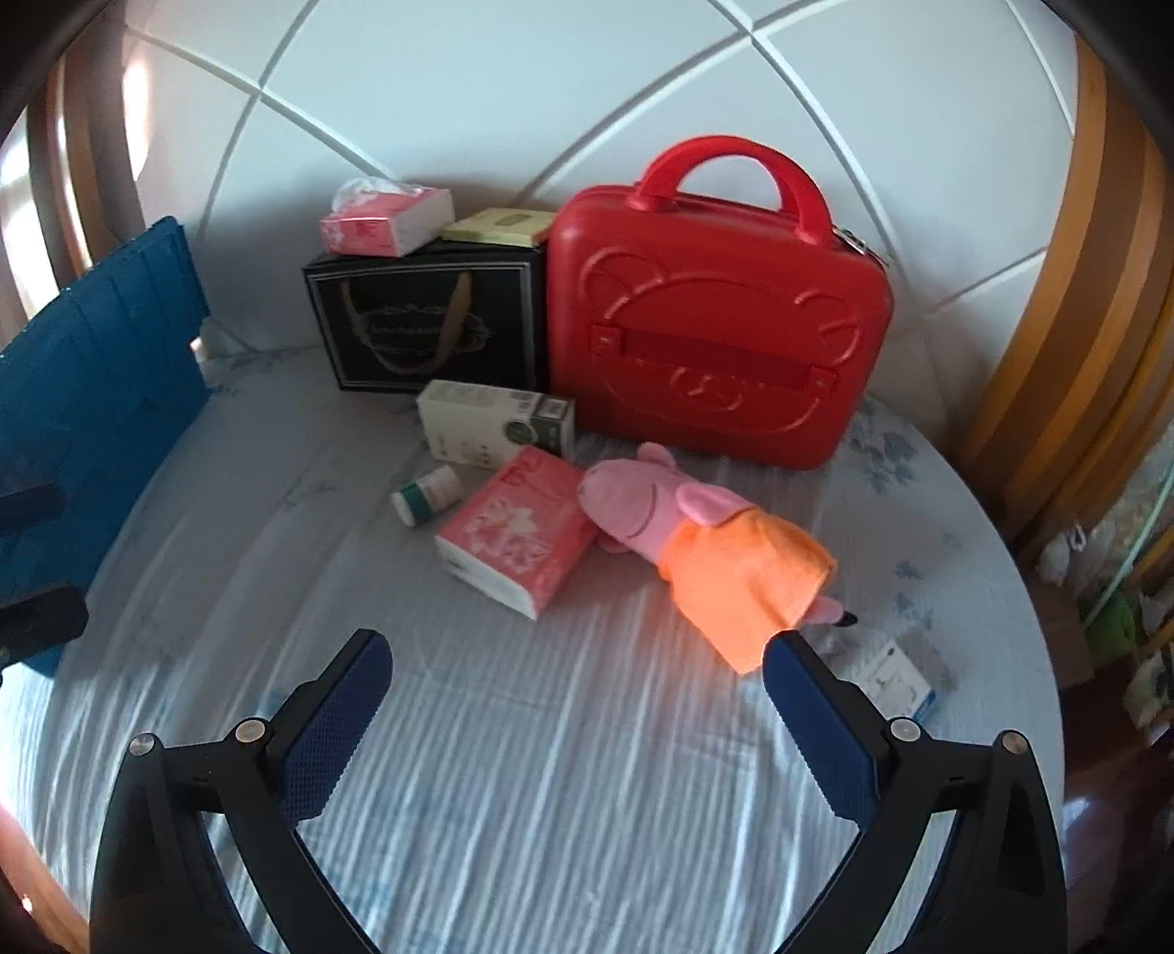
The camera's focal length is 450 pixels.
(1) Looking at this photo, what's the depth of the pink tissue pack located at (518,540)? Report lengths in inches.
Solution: 12.4 in.
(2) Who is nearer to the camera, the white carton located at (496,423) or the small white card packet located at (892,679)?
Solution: The small white card packet.
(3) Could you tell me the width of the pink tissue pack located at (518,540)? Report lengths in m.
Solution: 0.096 m.
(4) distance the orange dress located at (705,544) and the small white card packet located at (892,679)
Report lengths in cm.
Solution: 20.3 cm.
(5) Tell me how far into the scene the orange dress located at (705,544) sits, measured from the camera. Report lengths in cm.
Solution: 27.5 cm.
